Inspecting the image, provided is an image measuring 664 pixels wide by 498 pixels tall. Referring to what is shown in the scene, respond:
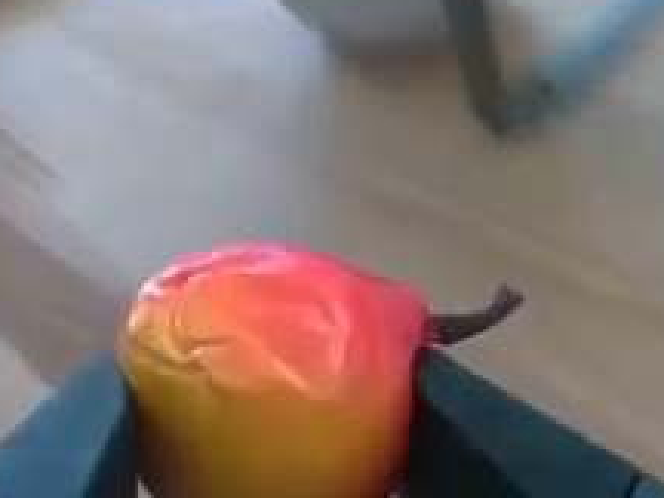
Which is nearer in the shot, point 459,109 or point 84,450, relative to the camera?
point 84,450

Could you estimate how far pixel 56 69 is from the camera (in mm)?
414

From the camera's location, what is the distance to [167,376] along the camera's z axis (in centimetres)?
9.0

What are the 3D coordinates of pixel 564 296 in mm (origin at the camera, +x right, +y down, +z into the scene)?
(57, 12, 265)

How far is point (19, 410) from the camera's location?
290mm

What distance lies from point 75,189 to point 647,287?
0.196 meters

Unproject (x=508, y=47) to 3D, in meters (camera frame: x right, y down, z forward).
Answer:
(0.056, -0.066, 0.335)

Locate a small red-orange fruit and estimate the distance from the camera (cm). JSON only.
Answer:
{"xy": [275, 395], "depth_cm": 8.8}

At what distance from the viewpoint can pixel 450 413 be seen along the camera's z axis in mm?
90

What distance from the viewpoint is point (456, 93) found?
32.9 centimetres

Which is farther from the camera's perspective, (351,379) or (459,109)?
(459,109)

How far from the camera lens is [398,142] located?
0.321m

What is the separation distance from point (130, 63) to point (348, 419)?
33.6 centimetres

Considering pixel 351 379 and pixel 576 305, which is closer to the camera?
pixel 351 379

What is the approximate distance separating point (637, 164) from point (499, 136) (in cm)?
4.2

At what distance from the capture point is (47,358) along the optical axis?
301mm

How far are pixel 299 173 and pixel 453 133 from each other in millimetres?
50

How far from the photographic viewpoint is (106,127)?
0.376 metres
